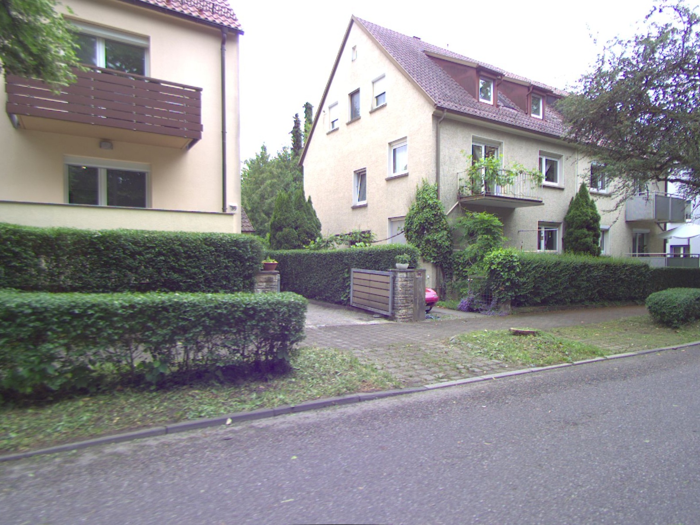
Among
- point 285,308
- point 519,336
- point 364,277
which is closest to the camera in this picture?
point 285,308

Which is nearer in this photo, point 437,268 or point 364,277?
point 364,277

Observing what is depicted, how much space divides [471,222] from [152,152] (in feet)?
32.3

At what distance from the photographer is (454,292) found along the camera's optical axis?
14.8 m

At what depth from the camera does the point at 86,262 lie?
22.7 ft

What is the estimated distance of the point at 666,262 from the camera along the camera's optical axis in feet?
69.5

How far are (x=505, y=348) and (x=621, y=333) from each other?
4062mm

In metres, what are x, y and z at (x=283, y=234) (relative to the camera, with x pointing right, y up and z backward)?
(-2.76, 1.12, -17.75)

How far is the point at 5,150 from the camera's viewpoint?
8668 mm

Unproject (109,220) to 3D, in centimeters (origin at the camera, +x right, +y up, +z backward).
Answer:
(-451, 75, -797)

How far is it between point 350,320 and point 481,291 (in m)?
5.77

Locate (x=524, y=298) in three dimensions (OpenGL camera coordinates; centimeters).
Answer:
(547, -108, -1361)

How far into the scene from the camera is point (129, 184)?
13.4 m

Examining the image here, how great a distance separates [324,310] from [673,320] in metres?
8.79

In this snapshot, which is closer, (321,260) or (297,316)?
(297,316)

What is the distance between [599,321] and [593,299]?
205 inches

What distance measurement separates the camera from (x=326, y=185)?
21.3 metres

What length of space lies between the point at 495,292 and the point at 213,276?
27.5 feet

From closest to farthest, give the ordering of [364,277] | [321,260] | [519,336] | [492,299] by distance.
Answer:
[519,336], [364,277], [492,299], [321,260]

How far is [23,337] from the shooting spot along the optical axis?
12.7 ft

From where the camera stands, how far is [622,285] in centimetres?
1679

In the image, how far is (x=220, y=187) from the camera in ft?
35.9

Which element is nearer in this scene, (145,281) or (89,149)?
(145,281)
